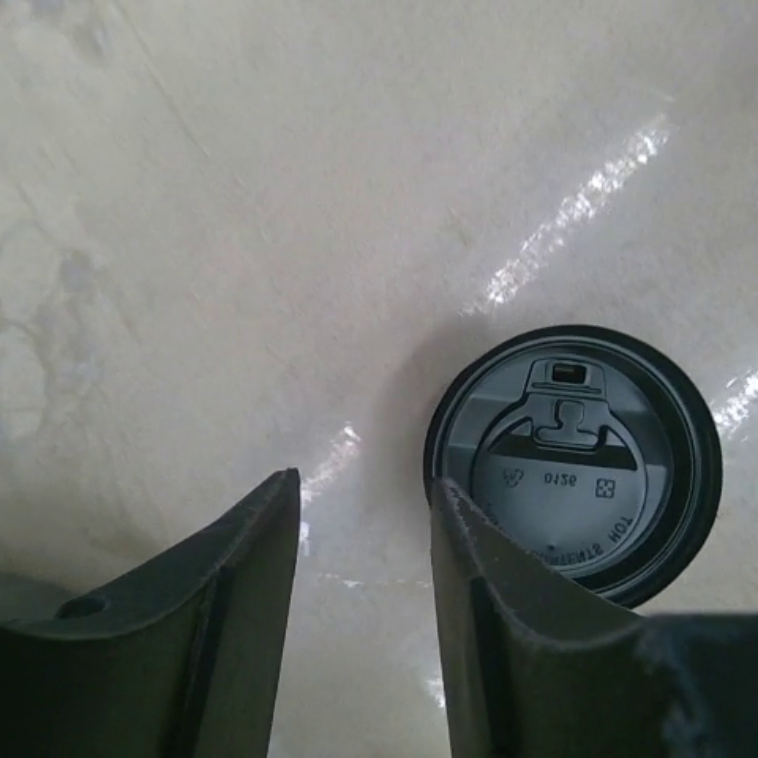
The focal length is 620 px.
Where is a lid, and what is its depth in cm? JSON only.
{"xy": [574, 433], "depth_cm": 20.2}
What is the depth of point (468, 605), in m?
0.076
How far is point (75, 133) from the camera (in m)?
0.231
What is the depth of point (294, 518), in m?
0.132
